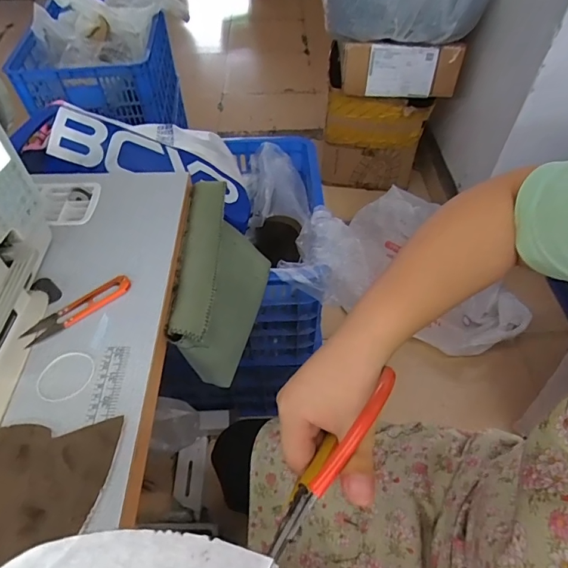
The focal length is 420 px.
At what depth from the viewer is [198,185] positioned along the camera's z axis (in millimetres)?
594

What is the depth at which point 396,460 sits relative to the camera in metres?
0.513

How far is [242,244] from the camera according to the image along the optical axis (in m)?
0.636

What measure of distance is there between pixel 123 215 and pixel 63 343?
8.16 inches

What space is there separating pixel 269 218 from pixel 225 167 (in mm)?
144

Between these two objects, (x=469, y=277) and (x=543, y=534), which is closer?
(x=543, y=534)

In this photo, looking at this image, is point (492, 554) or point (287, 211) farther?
point (287, 211)

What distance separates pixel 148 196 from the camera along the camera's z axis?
1.941ft

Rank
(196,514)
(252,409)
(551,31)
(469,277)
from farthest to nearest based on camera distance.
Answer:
1. (551,31)
2. (252,409)
3. (196,514)
4. (469,277)

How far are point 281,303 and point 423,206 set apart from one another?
3.331ft

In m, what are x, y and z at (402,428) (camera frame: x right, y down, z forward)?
(0.160, 0.195, 0.561)

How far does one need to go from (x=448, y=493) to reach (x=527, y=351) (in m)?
1.032

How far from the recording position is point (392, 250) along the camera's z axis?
147.1cm

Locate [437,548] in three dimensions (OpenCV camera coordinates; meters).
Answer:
(0.162, 0.279, 0.439)

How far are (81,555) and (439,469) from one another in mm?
420

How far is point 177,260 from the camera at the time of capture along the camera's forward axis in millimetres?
509

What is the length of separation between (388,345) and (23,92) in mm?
1332

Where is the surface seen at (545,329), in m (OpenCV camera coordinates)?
(0.841, 0.145, 1.340)

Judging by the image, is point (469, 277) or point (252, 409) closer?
point (469, 277)

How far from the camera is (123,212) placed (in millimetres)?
562

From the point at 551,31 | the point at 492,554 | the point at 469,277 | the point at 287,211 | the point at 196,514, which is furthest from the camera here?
the point at 551,31

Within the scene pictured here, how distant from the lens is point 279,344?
0.862 m

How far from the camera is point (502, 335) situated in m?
1.153
